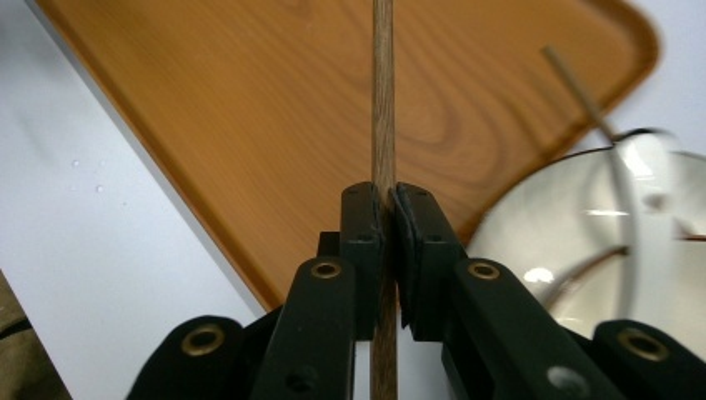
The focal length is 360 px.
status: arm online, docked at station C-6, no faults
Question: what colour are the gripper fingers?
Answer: Black, with brass-coloured rings.

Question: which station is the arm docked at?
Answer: Station C-6

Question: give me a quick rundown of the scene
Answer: A black two-jaw gripper is holding a thin wooden stick over a white table. A brown wood-grain tray lies behind it, and pale dishes with dark rims are on the right. A blurry white utensil rests by the dishes, and another thin stick shows near the tray's edge.

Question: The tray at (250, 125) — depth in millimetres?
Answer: 201 millimeters.

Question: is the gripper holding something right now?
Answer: Yes, it has a thin wooden stick between its jaws.

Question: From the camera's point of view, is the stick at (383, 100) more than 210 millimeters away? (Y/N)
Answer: N.

